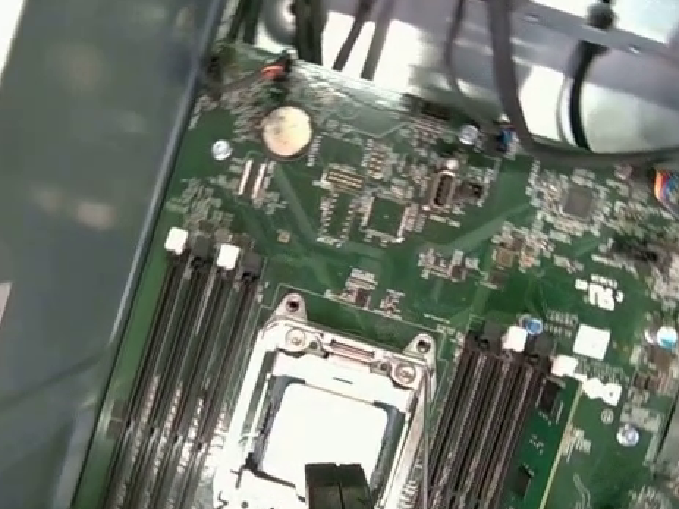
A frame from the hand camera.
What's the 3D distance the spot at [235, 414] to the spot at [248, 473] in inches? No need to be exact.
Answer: 1 inch
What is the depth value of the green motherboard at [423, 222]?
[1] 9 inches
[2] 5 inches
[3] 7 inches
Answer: [1] 9 inches
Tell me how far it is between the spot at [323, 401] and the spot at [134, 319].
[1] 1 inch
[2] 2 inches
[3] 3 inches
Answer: [3] 3 inches
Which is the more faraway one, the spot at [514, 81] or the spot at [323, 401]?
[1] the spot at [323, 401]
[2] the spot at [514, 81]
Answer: [1] the spot at [323, 401]
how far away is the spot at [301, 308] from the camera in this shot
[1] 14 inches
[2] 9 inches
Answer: [2] 9 inches
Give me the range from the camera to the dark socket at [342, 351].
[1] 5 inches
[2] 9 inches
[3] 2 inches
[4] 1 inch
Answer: [2] 9 inches
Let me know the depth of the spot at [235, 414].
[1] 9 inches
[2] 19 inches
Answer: [1] 9 inches
